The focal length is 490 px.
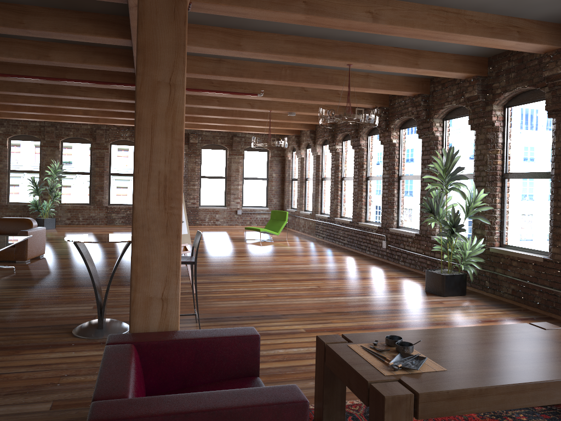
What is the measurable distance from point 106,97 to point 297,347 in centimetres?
720

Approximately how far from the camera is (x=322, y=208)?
13865 millimetres

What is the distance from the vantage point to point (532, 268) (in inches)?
241

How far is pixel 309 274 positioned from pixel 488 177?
3206 mm

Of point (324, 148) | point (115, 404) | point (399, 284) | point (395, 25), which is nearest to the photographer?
point (115, 404)

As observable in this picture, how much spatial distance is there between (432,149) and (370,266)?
248cm

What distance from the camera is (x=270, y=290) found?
6.84m

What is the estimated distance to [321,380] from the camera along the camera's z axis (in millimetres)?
2907

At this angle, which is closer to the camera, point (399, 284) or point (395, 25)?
point (395, 25)

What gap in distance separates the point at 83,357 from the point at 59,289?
279cm

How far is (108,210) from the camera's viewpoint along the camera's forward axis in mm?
15712

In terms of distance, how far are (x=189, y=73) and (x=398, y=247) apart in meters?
5.04

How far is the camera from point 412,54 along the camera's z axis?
6.62m

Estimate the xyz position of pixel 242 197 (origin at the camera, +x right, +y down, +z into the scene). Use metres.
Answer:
(-1.32, 0.34, 17.05)

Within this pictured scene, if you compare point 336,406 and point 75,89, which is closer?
point 336,406

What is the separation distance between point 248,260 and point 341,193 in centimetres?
393

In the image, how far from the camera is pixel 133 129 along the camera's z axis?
1587 cm

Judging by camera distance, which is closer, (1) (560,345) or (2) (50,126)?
(1) (560,345)

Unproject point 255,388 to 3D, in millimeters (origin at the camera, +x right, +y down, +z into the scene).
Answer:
(-108, 865, 2096)

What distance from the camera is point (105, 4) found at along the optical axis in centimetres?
528

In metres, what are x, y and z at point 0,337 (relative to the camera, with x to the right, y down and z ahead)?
(-2.58, 1.38, 4.48)

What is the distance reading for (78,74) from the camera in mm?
8222

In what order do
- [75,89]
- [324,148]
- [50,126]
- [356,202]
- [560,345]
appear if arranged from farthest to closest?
[50,126] > [324,148] > [356,202] > [75,89] > [560,345]
